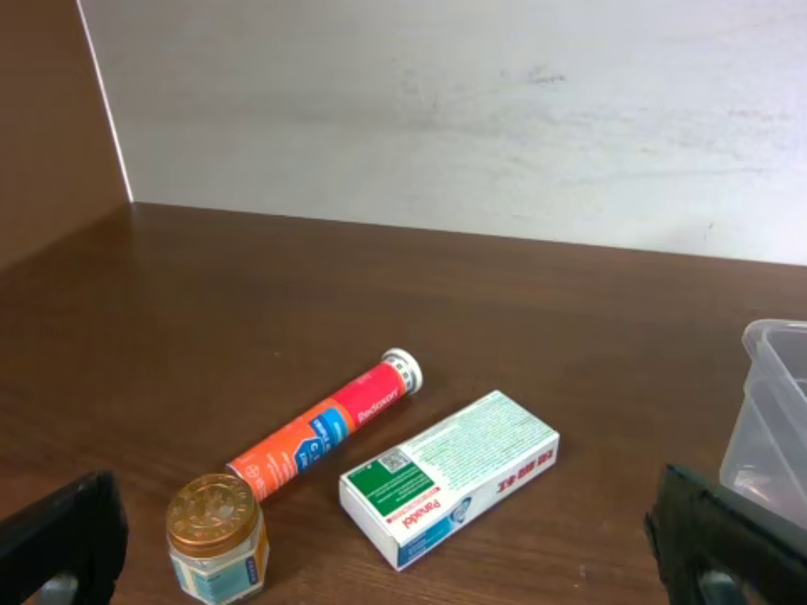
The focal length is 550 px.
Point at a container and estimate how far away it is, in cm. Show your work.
Pixel: (293, 447)
Opposite edges: (315, 406), (341, 441)
Size in the image = sqrt((341 - 315)**2 + (441 - 406)**2) = 44 px
True size ~ 2.6 cm
Distance from the camera = focal length * true size / size in the image = 550 * 2.6 / 44 = 32.5 cm
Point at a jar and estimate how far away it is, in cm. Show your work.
Pixel: (217, 538)
Opposite edges: (170, 549), (264, 528)
Size in the image = sqrt((264 - 170)**2 + (549 - 528)**2) = 96 px
True size ~ 4.0 cm
Distance from the camera = focal length * true size / size in the image = 550 * 4.0 / 96 = 22.9 cm
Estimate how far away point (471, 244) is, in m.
0.61
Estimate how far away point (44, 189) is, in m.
0.62
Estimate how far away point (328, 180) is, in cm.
65.2
